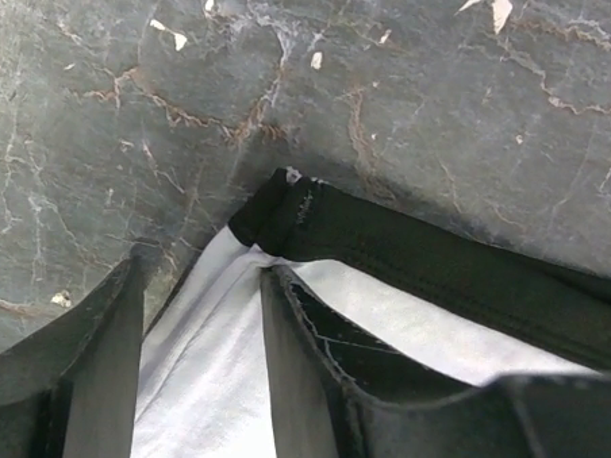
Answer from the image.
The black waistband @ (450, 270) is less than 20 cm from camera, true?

Yes.

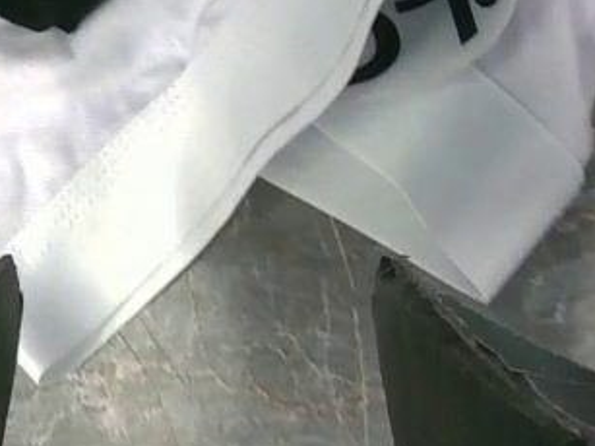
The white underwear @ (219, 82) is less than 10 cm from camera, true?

No.

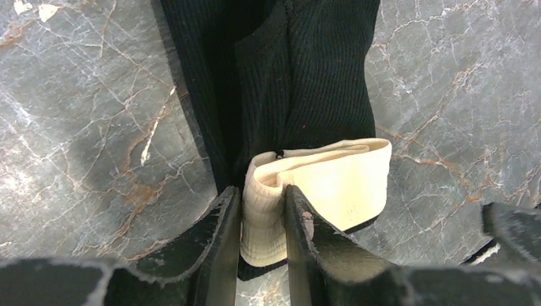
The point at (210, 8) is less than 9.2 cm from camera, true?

No.

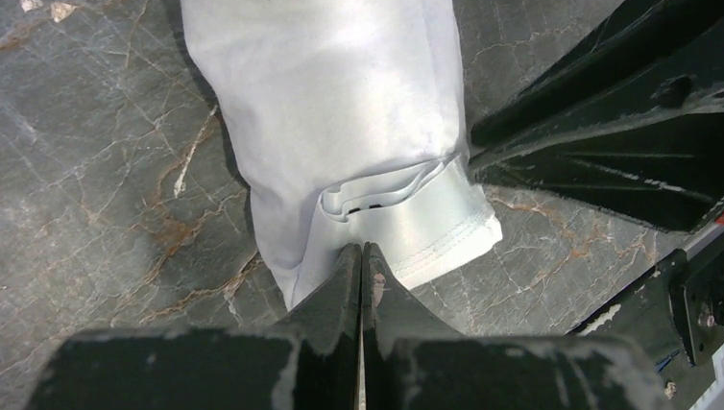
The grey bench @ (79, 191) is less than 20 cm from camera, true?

Yes.

